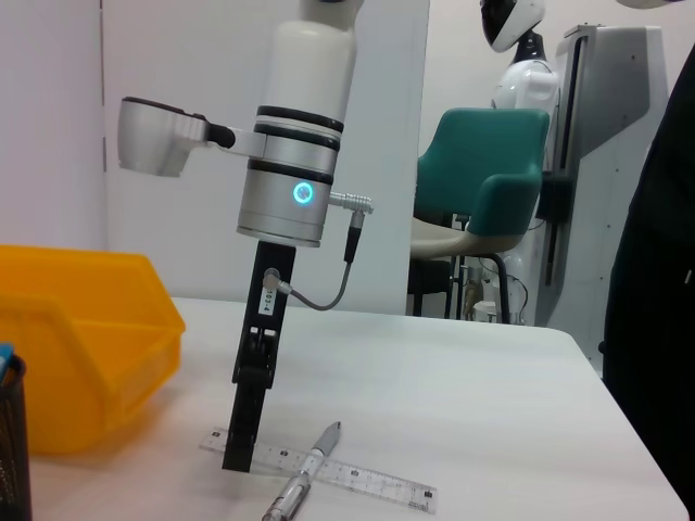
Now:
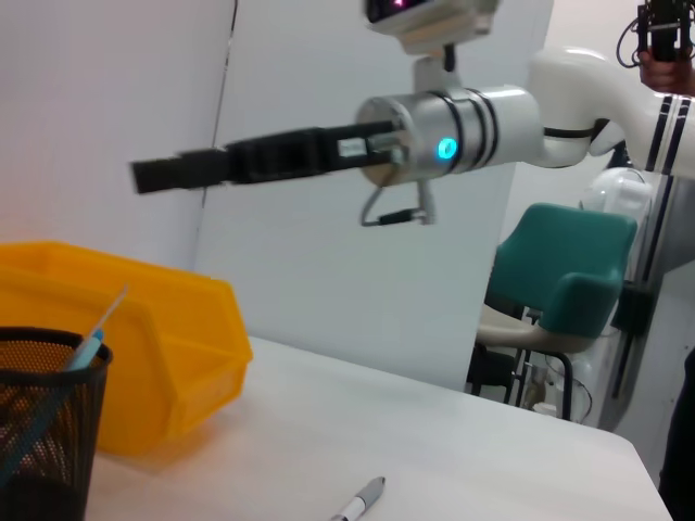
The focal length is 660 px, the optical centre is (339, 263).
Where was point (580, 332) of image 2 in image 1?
[508, 231]
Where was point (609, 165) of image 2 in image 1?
[515, 59]
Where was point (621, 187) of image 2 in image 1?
[529, 80]
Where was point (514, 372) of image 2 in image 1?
[451, 277]
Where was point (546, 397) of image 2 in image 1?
[485, 295]
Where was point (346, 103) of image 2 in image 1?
[238, 37]
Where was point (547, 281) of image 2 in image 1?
[471, 186]
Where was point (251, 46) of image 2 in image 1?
out of view
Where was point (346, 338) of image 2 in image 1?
hidden
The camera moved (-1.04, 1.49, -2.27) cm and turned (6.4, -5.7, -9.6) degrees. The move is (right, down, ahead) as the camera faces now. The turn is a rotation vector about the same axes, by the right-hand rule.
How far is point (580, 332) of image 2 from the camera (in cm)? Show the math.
Same point in image 1: (508, 231)
Lens distortion: small
With the camera's turn undone = (508, 231) rotated by (-6.4, 5.7, 9.6) degrees = (577, 340)
Disparity in y = 340 - 332 = 8 px, too small to triangulate
Estimated depth ≈ 144.8 cm
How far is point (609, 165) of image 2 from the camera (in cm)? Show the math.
Same point in image 1: (515, 59)
Lens distortion: small
With the camera's turn undone = (515, 59) rotated by (-6.4, 5.7, 9.6) degrees = (608, 169)
Disparity in y = 169 - 165 = 4 px, too small to triangulate
Estimated depth ≈ 205.5 cm
